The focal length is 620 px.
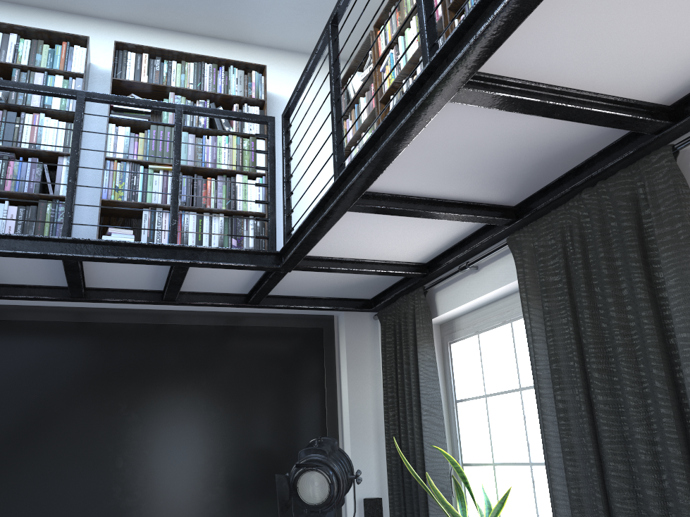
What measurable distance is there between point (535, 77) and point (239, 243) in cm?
253

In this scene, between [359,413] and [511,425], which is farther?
[359,413]

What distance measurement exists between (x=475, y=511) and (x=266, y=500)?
1.32m

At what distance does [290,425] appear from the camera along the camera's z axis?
4154 millimetres

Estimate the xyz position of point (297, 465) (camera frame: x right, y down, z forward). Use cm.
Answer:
(-23, 100, 306)

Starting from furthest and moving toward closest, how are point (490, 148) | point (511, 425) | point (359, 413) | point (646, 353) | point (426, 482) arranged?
point (359, 413) > point (426, 482) > point (511, 425) > point (490, 148) > point (646, 353)

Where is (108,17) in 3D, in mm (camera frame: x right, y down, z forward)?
(-1705, -1738, 4438)

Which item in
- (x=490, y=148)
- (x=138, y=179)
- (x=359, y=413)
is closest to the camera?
(x=490, y=148)

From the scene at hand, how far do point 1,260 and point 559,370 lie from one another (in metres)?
2.77

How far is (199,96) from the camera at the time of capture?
4.26 meters

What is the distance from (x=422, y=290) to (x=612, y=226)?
1504 millimetres

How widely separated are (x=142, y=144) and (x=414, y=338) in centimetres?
210

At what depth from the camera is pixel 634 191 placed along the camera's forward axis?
216 cm

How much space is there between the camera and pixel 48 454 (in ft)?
11.9

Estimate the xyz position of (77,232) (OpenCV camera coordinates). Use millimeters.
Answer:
(-1699, -164, 3944)

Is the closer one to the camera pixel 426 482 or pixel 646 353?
pixel 646 353

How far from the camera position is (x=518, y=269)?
277 cm

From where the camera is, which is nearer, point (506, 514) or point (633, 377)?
point (633, 377)

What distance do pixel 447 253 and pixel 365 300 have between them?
1096 mm

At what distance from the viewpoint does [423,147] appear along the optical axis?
7.37ft

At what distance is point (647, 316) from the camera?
203 cm

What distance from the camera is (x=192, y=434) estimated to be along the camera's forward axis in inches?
155

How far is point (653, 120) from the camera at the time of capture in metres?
2.00
